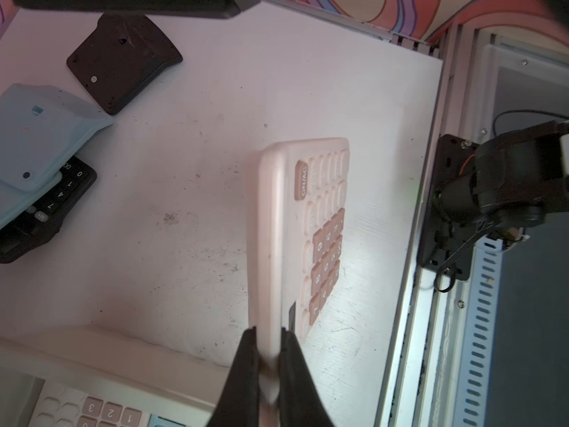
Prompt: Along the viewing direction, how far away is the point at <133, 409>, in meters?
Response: About 0.249 m

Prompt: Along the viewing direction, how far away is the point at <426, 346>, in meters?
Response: About 0.338 m

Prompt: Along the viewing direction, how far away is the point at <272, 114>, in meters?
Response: About 0.374 m

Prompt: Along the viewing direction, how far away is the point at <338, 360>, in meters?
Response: About 0.322 m

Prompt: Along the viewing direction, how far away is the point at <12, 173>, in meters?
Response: About 0.268 m

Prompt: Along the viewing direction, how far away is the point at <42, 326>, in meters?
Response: About 0.286 m

